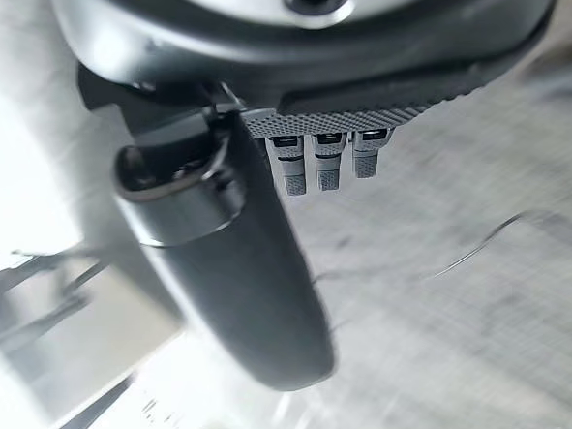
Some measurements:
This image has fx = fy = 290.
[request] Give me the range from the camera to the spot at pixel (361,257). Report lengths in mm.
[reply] Approximately 702 millimeters.
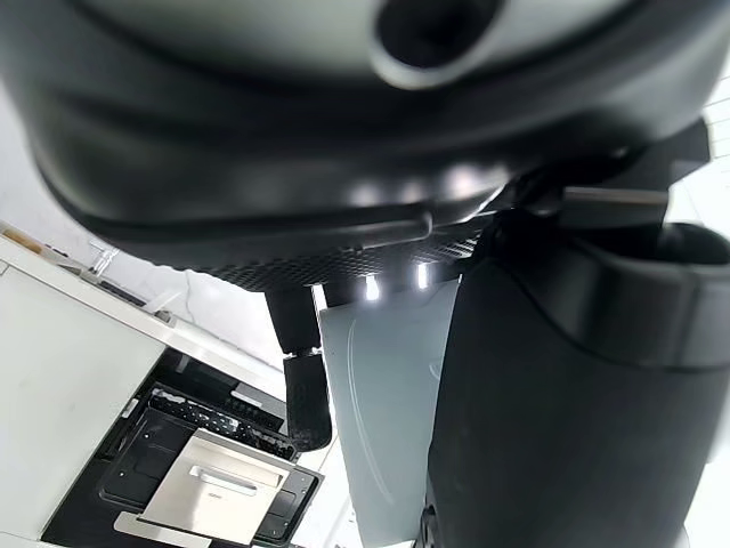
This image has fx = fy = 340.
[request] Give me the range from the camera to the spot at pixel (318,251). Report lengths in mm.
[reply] Approximately 69 millimeters.
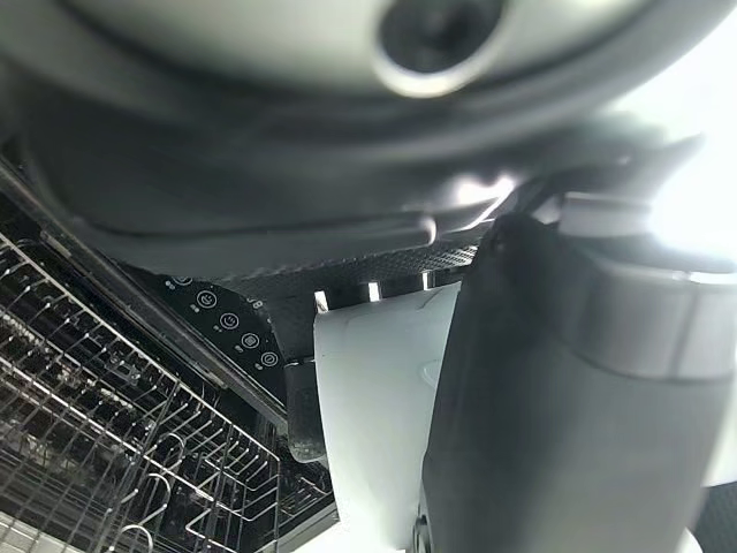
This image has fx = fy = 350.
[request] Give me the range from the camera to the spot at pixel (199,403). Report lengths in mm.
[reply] Approximately 433 millimeters.
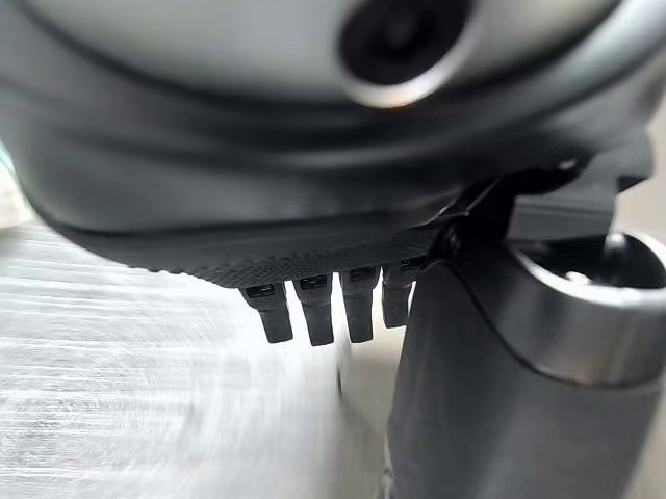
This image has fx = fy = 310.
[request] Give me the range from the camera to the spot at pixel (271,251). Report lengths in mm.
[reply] Approximately 73 millimeters.
